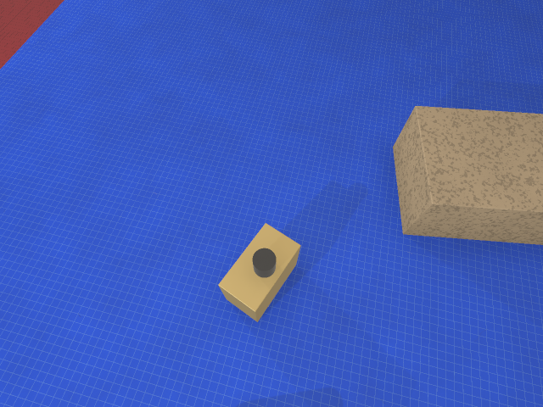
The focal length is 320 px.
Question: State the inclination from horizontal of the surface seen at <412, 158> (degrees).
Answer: 90°

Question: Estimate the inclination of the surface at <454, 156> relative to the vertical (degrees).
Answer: 90°

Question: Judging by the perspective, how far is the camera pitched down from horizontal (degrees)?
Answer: 62°

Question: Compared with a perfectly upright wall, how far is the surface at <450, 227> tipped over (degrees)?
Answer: 0°

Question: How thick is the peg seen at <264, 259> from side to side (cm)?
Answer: 2.1 cm

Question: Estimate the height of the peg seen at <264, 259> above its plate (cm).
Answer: 2.2 cm

